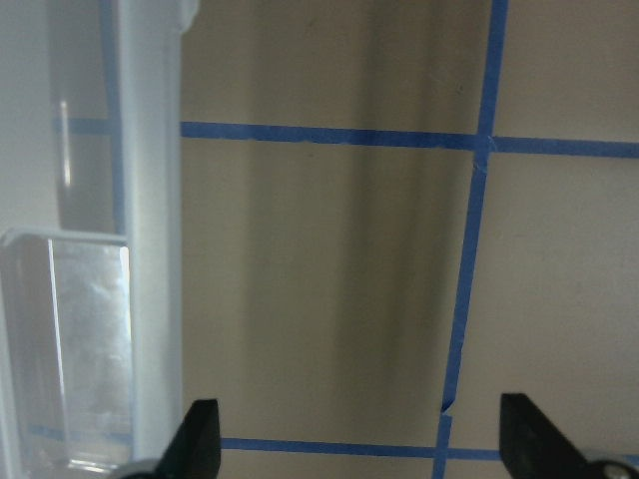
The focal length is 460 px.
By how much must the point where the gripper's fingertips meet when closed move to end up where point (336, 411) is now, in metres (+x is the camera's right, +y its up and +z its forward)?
(0.000, -0.075, 0.200)

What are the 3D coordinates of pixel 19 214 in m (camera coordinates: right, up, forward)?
(-0.206, 0.019, 0.316)

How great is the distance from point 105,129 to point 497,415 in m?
0.352

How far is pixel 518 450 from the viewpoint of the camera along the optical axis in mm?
130

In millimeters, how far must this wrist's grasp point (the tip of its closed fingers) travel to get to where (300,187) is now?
179

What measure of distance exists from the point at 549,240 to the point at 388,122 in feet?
0.457

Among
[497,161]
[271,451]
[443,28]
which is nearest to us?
[443,28]

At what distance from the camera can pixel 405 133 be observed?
0.300 metres

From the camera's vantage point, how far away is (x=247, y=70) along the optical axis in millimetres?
290

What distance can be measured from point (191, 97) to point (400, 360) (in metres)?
0.236

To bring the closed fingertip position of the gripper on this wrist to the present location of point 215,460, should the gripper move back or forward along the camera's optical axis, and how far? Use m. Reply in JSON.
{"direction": "back", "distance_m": 0.020}

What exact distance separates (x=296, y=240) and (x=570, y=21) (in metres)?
0.219

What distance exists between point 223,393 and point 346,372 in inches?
3.80

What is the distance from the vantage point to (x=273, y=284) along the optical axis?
33.1cm

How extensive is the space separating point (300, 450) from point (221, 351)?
0.105 meters

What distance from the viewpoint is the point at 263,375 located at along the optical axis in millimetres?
352

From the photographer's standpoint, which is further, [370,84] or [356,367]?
[356,367]

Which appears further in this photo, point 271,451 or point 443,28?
point 271,451

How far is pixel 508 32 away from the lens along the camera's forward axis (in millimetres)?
282

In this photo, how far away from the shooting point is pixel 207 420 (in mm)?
133

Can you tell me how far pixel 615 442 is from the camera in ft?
1.202

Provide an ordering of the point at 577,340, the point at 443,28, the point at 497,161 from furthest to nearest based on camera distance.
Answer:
the point at 577,340 > the point at 497,161 > the point at 443,28

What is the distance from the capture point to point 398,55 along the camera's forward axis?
0.287 m

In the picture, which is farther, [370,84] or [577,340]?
[577,340]

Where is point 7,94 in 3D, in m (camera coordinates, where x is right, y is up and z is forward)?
(-0.200, 0.094, 0.294)

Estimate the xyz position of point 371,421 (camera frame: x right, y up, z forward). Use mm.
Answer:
(40, -141, 363)

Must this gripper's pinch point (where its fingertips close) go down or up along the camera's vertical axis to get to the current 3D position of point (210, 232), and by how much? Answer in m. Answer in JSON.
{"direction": "up", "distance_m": 0.064}
